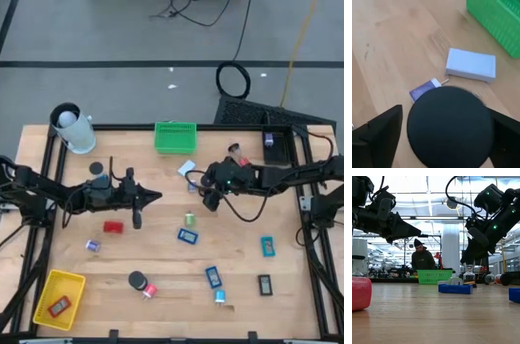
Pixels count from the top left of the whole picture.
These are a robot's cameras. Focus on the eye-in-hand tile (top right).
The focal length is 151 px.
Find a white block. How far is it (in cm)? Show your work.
Pixel: (470, 64)
Edges: (446, 60), (495, 69)
Span in the image = √((495 − 446)² + (69 − 60)²) = 50 px
Physical span ≈ 6.3 cm
Distance from the camera = focal length × physical span / span in the image = 151 × 6.3 / 50 = 19.0 cm
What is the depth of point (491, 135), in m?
0.066
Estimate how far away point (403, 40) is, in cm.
23.4
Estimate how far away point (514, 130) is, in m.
0.066
